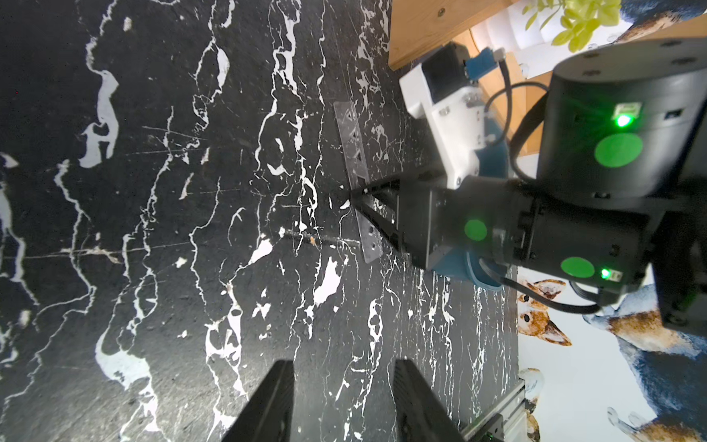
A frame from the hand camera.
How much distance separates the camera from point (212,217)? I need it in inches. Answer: 7.1 inches or so.
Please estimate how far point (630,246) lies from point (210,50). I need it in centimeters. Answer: 28.1 centimeters or so.
